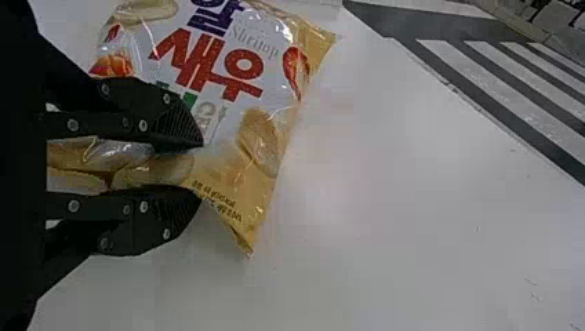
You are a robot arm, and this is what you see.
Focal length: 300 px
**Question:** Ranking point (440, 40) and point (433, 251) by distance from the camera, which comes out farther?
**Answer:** point (440, 40)

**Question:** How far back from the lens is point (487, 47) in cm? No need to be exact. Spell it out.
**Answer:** three hundred seventy-three centimetres

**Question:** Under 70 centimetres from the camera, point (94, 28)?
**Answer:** yes

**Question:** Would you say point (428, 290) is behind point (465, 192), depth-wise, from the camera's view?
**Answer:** no

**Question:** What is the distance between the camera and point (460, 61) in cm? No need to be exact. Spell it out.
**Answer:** three hundred four centimetres

